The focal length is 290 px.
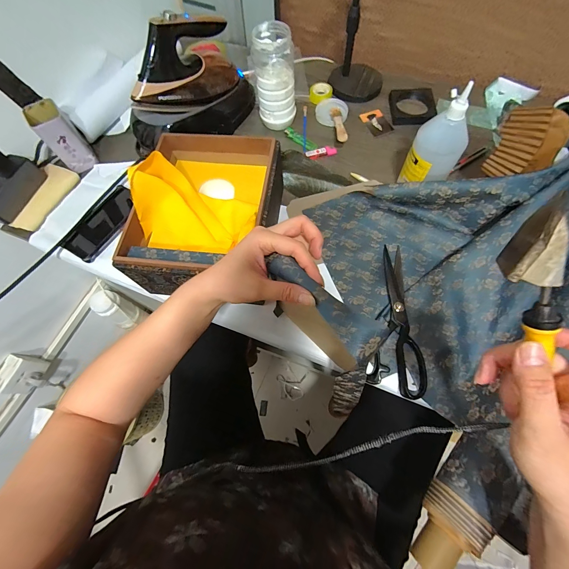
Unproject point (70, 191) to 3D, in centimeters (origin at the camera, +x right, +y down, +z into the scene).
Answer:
(-45.4, -19.9, 60.7)

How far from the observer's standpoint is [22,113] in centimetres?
55.6

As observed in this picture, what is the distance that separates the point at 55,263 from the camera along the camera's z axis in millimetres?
727

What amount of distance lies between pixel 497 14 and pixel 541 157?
402 mm

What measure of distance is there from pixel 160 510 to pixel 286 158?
59.9 centimetres

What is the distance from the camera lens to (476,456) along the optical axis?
13.35 inches

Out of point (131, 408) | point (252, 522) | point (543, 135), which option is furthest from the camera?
point (543, 135)

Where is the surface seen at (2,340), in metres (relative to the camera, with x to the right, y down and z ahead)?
(-0.675, 0.134, 0.683)

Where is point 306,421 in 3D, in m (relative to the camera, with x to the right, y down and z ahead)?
(0.081, 0.503, 1.047)

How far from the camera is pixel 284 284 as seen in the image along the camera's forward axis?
0.284m

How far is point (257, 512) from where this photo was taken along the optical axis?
0.943 feet

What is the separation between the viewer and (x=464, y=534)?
31.3 centimetres

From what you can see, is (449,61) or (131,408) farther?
(449,61)

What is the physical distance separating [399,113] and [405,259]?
36.9cm

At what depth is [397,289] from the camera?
0.474 meters

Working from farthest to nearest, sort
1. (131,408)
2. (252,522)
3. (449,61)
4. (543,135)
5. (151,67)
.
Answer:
(449,61) > (151,67) > (543,135) > (131,408) > (252,522)

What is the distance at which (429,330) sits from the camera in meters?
0.447

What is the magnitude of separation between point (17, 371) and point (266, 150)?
2.613 feet

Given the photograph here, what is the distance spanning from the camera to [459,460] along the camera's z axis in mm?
347

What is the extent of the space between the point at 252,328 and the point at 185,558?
0.946ft

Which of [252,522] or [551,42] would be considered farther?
[551,42]

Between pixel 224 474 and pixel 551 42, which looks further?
pixel 551 42

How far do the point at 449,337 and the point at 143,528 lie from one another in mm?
439
